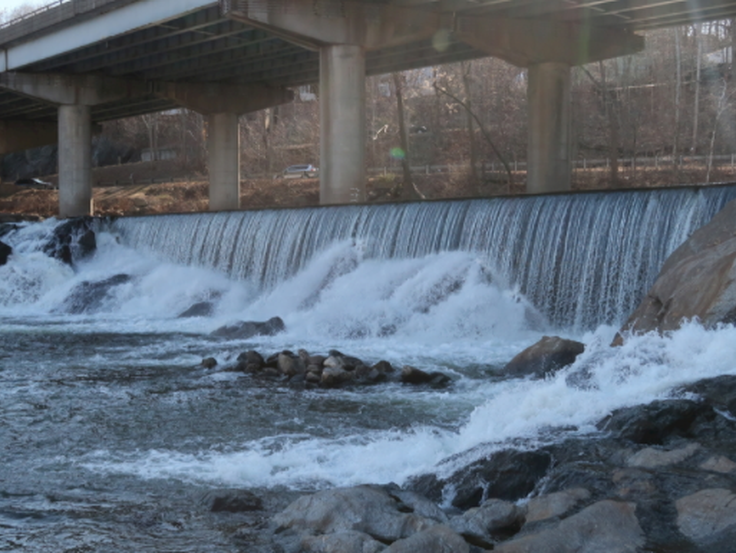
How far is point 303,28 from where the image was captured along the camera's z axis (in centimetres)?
2898

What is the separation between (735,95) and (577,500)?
38989 mm

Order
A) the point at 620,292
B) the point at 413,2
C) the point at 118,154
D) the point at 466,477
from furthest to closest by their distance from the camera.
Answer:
the point at 118,154, the point at 413,2, the point at 620,292, the point at 466,477

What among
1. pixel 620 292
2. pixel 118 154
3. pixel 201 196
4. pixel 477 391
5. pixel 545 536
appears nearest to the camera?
pixel 545 536

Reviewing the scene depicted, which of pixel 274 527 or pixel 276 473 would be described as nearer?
pixel 274 527

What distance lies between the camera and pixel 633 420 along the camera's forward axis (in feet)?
28.8

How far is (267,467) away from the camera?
9200 mm

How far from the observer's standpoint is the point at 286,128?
68.8 metres

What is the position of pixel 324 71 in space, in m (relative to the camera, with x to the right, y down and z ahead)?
(-1.42, -6.78, 30.51)

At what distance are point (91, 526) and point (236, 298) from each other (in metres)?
17.9

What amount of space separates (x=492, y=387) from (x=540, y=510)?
6.26m

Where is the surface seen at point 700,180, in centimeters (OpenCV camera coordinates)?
(1522, -439, 4215)

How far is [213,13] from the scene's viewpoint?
99.7 ft

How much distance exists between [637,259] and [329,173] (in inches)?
605

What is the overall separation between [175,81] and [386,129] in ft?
52.6

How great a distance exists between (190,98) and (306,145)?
21137 mm

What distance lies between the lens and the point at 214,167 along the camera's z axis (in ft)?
151

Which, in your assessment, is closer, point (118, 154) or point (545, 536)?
point (545, 536)

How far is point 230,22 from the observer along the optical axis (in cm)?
3112

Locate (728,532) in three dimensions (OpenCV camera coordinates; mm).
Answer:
(2452, 1739, 6278)

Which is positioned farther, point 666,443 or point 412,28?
point 412,28

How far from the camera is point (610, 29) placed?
32.4 m

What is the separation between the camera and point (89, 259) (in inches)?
1308
